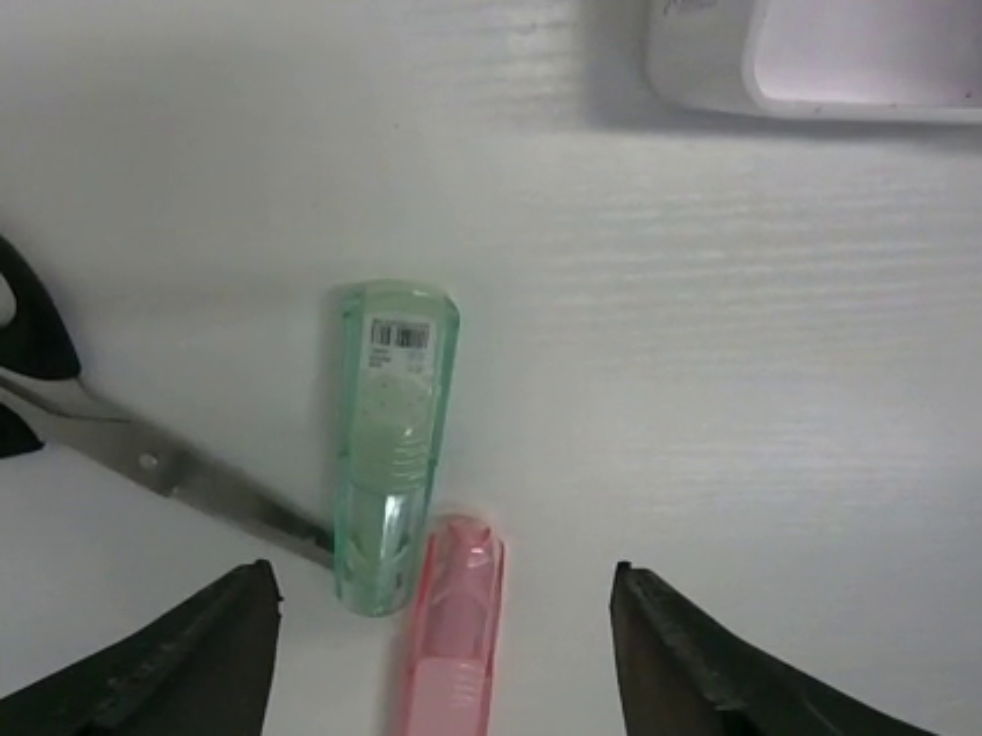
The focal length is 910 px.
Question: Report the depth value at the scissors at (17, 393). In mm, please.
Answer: About 215 mm from the camera.

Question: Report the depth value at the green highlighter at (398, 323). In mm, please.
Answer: About 207 mm from the camera.

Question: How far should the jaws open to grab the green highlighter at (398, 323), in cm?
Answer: 2.3 cm

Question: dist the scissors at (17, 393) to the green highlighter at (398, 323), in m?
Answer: The distance is about 0.093 m.

